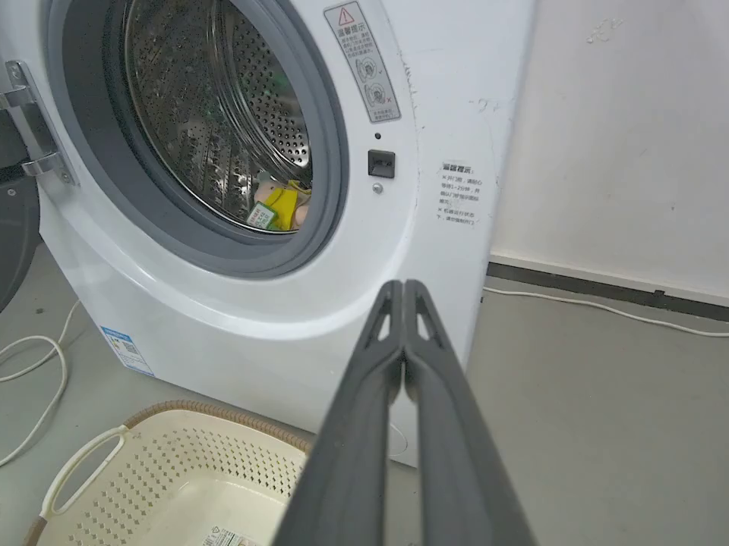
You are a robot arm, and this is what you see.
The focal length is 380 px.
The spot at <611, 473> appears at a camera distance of 54.2 centimetres.
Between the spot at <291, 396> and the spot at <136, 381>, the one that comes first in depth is the spot at <291, 396>.
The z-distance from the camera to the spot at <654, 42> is 56.0 centimetres.
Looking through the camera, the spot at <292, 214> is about 57.6 centimetres away.
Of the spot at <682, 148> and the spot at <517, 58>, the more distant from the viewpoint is the spot at <682, 148>.
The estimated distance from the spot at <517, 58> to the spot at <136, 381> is 80.9 centimetres.
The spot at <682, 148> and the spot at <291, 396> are 79.6 centimetres apart.
